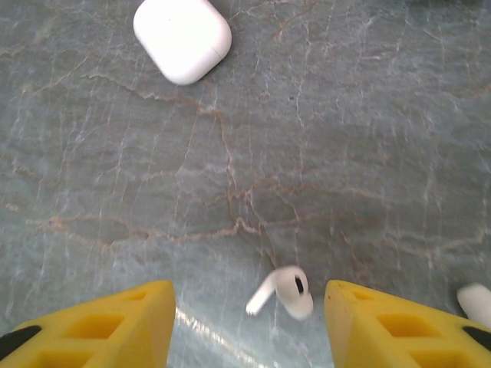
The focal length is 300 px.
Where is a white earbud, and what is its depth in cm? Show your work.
Location: (282, 291)
Opposite edges: (257, 289), (310, 294)
Size in the image = sqrt((310 - 257)^2 + (294 - 289)^2) = 53 px
True size ≈ 2.5 cm
Depth = focal length * true size / size in the image = 300 * 2.5 / 53 = 14.2 cm
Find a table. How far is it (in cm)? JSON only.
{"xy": [345, 115], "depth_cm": 14.6}
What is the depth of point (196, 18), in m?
0.157
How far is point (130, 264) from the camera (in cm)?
17.0
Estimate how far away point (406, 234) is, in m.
0.130
